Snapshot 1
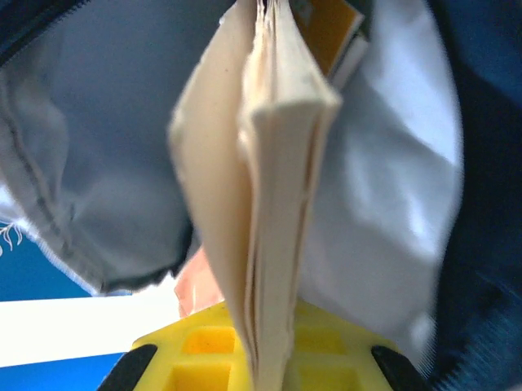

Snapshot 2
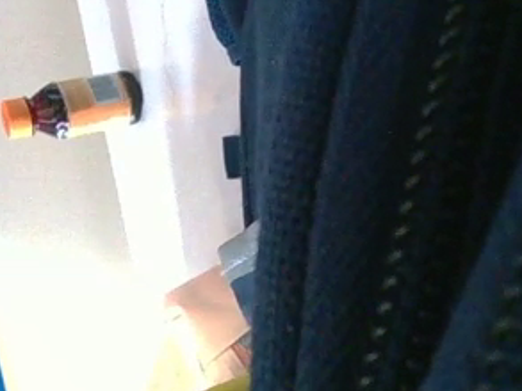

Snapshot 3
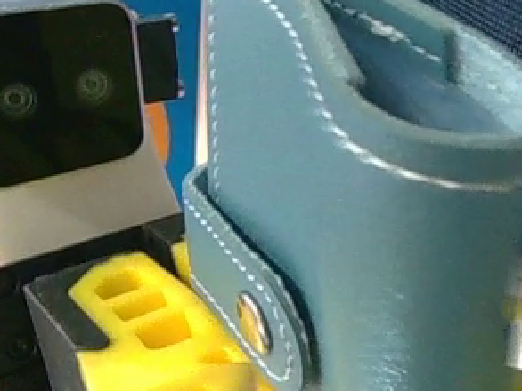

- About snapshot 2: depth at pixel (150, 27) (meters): 0.530
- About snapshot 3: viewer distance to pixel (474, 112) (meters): 0.067
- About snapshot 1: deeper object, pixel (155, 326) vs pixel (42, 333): pixel (155, 326)
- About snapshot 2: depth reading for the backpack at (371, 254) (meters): 0.059
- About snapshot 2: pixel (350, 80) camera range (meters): 0.060
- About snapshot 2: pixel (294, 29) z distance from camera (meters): 0.064
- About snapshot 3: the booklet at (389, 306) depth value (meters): 0.063
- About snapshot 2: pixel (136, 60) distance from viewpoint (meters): 0.571
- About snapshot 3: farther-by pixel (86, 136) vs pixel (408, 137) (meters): 0.130
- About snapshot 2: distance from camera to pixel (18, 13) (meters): 0.680
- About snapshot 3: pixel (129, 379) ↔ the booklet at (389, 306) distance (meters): 0.068
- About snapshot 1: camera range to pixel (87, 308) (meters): 0.657
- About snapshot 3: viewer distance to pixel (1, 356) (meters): 0.168
